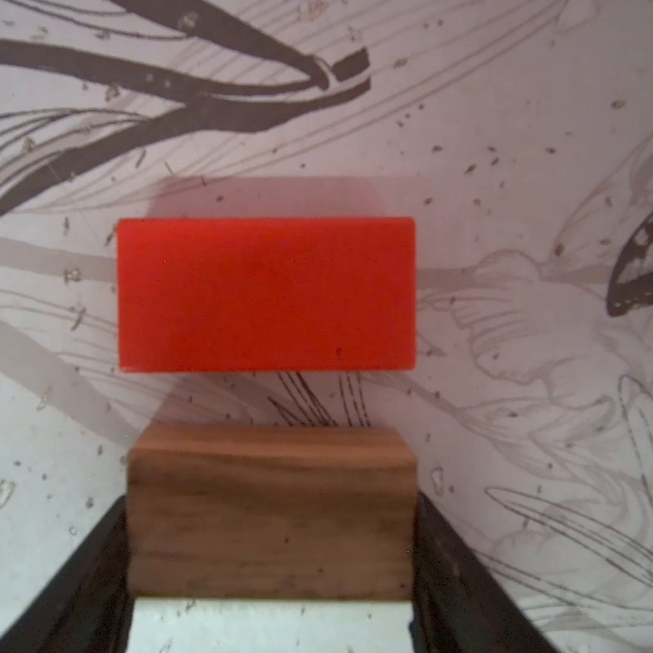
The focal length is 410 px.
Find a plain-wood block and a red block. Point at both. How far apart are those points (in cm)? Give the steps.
Plain-wood block: pixel (269, 482), depth ≈ 8.2 cm
Red block: pixel (266, 295), depth ≈ 8.3 cm
Difference in the image plane ≈ 3.5 cm
Depth difference = 8.3 - 8.2 = 0.1 cm
Distance = √(difference in the image plane² + depth difference²) = √(3.5² + 0.1²) = 3.5 cm
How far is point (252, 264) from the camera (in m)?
0.082
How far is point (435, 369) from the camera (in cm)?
9.9
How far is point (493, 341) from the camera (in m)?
0.099
